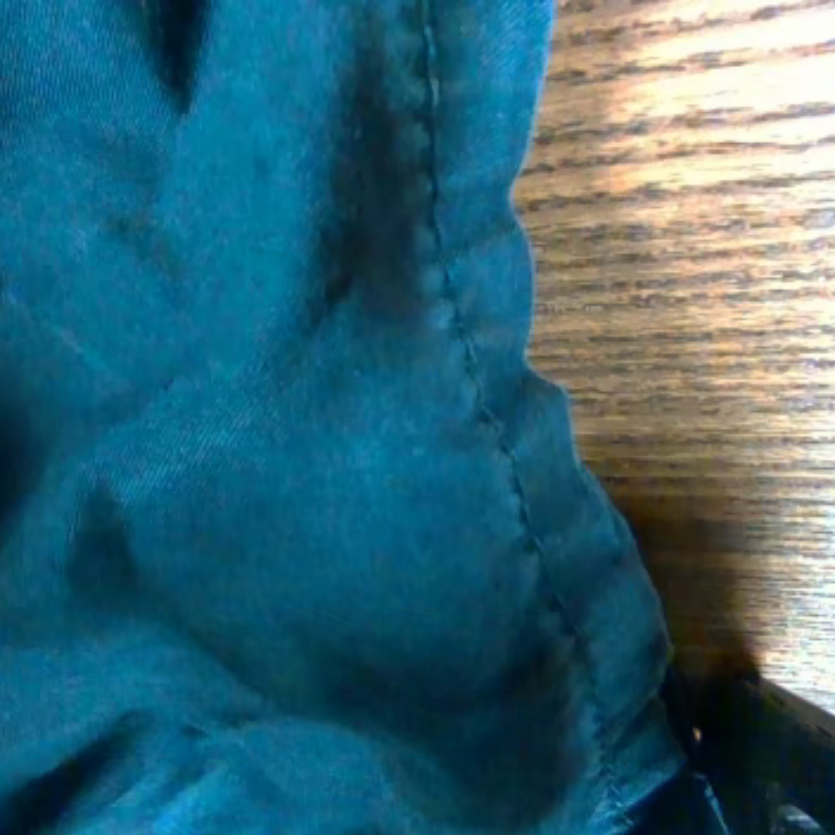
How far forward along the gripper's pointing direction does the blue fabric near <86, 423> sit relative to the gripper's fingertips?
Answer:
0.011 meters
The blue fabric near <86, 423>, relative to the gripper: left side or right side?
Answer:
Left
